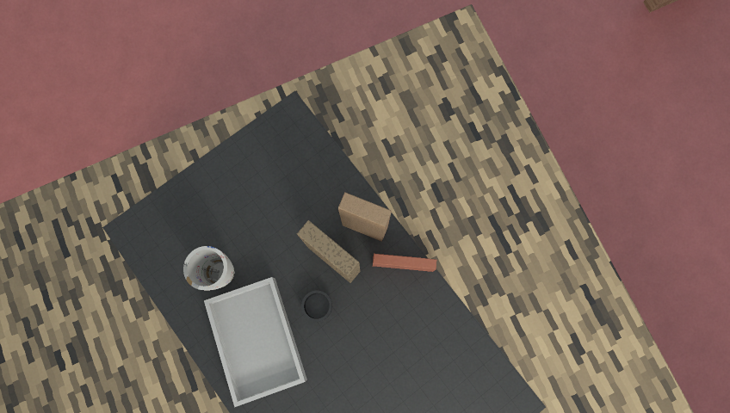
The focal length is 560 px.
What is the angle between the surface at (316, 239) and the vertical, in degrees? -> 90°
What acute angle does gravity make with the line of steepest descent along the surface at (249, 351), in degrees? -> 90°
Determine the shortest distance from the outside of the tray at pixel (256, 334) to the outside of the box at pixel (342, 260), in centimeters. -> 6 centimeters
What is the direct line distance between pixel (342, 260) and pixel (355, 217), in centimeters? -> 6 centimeters
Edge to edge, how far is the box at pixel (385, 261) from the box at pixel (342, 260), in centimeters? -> 2 centimeters
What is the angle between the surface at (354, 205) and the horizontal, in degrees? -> 0°
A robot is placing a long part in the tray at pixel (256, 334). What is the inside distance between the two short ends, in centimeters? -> 14 centimeters
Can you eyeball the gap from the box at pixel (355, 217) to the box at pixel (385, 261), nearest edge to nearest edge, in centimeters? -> 2 centimeters
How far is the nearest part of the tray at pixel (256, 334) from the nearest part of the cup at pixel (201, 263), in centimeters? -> 1 centimeter
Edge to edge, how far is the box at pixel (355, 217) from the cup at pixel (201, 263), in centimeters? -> 16 centimeters
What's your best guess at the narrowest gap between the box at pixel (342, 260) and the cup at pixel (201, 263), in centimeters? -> 10 centimeters
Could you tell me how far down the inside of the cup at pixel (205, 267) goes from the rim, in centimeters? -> 8 centimeters
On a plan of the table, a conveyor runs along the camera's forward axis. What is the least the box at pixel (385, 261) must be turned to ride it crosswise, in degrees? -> 5°
